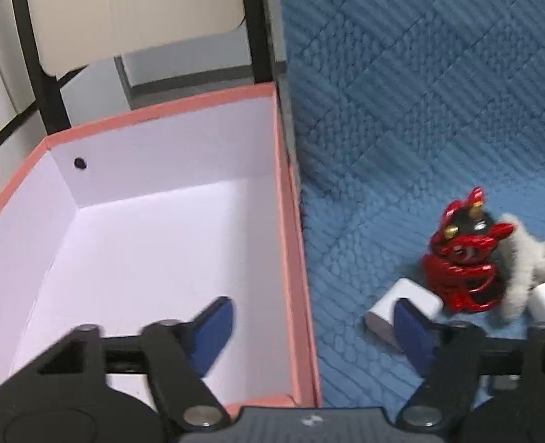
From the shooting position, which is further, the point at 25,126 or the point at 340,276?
the point at 25,126

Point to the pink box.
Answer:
(297, 254)

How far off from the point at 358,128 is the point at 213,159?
0.522 ft

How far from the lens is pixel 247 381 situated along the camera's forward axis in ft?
0.854

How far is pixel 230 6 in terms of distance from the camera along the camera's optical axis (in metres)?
0.350

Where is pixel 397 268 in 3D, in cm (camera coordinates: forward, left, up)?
(31.6, -11.0, -4.2)

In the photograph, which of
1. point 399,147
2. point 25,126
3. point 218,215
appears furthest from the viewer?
point 25,126

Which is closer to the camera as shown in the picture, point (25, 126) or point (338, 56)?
point (338, 56)

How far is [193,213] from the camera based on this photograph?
16.57 inches

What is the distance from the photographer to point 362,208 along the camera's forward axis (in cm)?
37.0

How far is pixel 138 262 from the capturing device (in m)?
0.377

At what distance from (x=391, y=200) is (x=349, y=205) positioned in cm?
4.6

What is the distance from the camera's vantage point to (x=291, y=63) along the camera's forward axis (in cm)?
33.2

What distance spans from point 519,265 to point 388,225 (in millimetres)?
139

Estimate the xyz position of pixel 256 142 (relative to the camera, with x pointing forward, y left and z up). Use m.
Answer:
(0.387, 0.018, 0.082)

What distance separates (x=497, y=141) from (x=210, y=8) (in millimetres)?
351

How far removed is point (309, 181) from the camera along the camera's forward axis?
39.3 centimetres

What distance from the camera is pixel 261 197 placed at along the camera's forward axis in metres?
0.419
